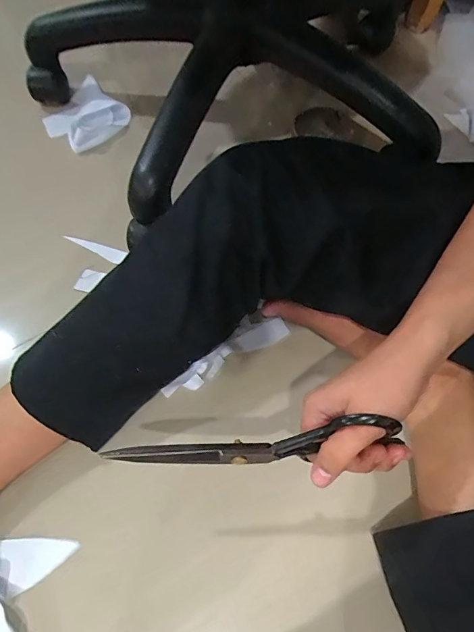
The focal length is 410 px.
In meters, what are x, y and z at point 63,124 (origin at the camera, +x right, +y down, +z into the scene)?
(-0.258, -0.285, 0.605)

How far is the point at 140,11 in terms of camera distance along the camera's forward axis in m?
0.540

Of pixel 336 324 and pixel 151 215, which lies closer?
pixel 336 324

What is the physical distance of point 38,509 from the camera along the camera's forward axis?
0.386 m

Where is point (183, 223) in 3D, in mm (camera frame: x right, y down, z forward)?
(-50, -86, 379)

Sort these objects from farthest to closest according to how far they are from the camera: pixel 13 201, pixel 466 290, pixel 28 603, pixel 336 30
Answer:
1. pixel 336 30
2. pixel 13 201
3. pixel 28 603
4. pixel 466 290

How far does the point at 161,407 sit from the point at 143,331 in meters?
0.097

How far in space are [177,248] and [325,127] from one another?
34.1 cm

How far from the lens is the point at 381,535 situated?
1.210ft

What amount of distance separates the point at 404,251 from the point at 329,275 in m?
0.069

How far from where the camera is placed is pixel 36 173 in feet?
1.678

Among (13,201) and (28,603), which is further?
(13,201)

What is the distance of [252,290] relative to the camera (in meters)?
0.381

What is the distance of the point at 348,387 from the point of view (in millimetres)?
286

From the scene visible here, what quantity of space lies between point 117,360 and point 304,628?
0.290m

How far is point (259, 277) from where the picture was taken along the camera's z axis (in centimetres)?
37.8

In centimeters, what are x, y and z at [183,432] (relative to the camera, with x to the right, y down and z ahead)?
(-5.5, 12.1, 42.4)

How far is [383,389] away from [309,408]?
0.055 metres

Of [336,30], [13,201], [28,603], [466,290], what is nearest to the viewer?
[466,290]

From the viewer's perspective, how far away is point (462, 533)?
0.341 m

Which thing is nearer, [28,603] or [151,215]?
[28,603]

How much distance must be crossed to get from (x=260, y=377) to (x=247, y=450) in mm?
152

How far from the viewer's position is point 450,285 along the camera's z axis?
303 mm
